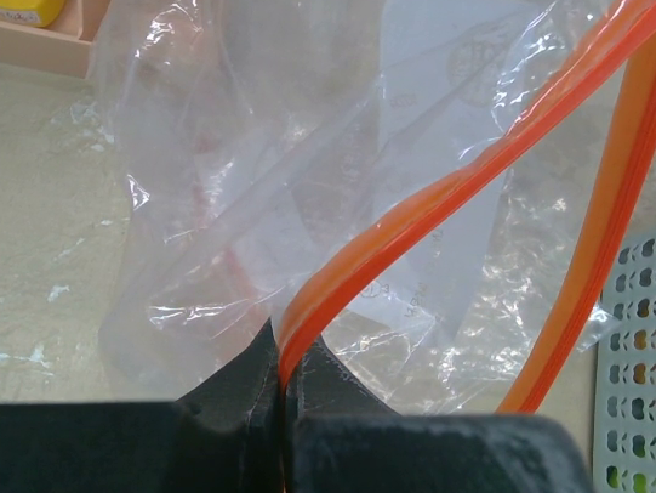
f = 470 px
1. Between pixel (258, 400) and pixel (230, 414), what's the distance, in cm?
approximately 0.9 cm
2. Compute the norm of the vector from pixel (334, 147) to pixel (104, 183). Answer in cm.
approximately 15.9 cm
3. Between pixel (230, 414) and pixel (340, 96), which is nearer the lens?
pixel (230, 414)
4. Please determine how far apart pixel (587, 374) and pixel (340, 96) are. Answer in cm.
approximately 27.3 cm
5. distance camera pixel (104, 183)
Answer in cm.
approximately 30.5 cm
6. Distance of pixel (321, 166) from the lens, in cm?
approximately 33.7 cm
